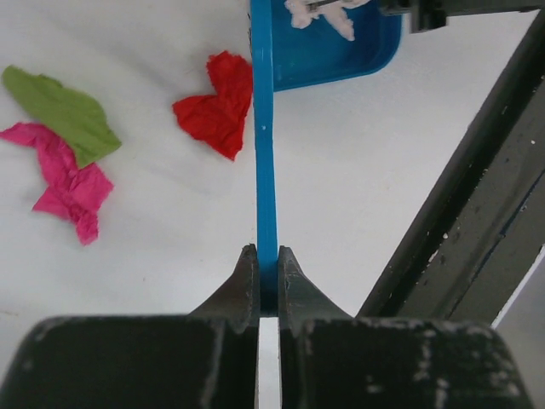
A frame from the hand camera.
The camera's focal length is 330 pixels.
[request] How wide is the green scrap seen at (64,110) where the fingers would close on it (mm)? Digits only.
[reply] 35
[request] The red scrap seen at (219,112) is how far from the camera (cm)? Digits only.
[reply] 27.9
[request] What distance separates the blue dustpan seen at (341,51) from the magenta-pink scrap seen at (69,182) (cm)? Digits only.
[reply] 25.3
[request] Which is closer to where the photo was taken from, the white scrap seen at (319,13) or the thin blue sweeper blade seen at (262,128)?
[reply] thin blue sweeper blade
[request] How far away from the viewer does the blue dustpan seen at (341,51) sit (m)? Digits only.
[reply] 0.281
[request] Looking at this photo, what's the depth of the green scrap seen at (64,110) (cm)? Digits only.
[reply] 24.6
